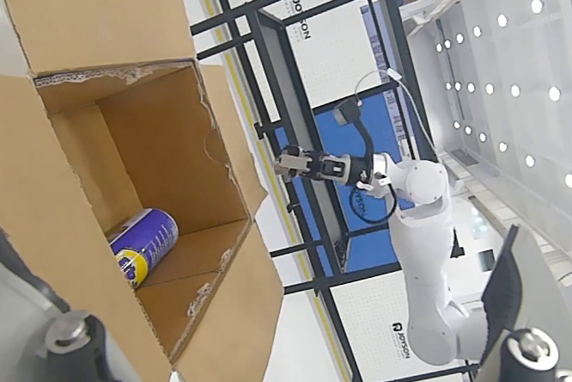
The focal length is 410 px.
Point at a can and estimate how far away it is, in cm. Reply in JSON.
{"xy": [145, 238], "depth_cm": 48.7}
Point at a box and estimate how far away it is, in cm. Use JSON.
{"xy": [114, 125], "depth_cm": 56.1}
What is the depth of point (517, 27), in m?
5.295
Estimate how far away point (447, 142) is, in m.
6.489
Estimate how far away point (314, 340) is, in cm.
333.2
